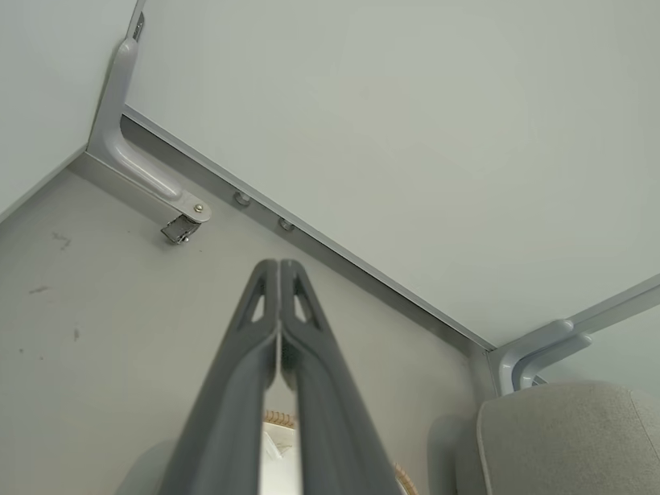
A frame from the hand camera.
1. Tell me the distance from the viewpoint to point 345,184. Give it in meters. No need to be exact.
0.69 m
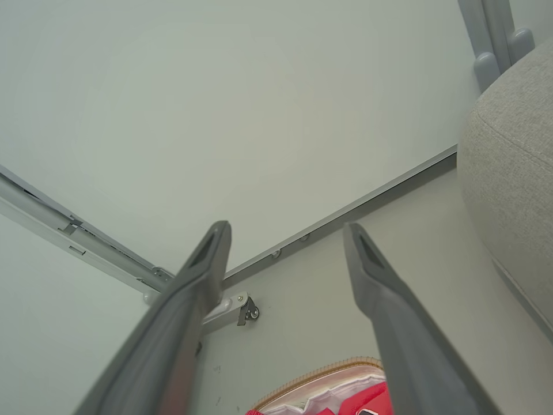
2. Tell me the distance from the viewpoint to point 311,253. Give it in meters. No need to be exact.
0.82 m
